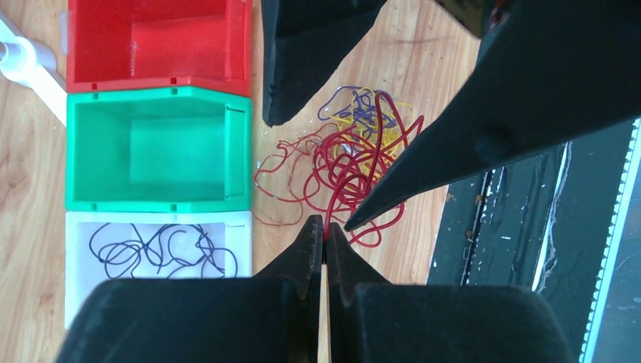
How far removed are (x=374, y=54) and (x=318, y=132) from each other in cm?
10.5

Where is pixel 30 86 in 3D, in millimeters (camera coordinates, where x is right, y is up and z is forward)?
(-374, 124, 408)

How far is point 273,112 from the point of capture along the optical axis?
0.13 meters

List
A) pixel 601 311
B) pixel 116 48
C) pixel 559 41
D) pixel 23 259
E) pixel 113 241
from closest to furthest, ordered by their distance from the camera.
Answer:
1. pixel 559 41
2. pixel 601 311
3. pixel 113 241
4. pixel 116 48
5. pixel 23 259

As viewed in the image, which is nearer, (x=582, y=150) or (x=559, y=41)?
(x=559, y=41)

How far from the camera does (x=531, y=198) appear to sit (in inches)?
13.02

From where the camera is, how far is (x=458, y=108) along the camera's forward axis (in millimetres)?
63

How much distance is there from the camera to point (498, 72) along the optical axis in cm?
5.2

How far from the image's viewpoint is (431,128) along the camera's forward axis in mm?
71

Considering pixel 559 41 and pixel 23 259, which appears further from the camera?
pixel 23 259

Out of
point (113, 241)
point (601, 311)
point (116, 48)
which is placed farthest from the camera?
point (116, 48)

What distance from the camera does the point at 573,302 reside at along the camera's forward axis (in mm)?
319

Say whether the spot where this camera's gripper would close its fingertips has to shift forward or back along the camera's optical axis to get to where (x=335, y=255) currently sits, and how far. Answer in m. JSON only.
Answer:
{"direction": "back", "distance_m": 0.051}

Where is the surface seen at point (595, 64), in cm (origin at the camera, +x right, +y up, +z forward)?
(3.4, 1.5, 4.1)

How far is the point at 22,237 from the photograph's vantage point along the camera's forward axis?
1.417 ft

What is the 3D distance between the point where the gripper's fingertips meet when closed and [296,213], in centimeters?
22.5

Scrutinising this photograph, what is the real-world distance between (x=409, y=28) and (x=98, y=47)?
1.130ft

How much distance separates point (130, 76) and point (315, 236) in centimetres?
40.3

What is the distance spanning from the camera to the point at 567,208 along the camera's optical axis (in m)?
0.32

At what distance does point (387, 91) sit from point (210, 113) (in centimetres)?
20.0

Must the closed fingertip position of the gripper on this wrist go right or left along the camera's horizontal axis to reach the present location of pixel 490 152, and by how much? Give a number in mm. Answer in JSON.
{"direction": "right", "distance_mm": 33}

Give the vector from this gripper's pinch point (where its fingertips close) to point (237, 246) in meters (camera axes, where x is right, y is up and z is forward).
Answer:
(-0.091, -0.045, 0.188)

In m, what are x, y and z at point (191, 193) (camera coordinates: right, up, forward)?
(-0.161, -0.010, 0.389)

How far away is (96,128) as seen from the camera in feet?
1.16

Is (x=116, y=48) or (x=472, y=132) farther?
(x=116, y=48)

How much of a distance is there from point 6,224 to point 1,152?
0.10 meters

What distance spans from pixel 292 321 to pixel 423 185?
2.08 inches
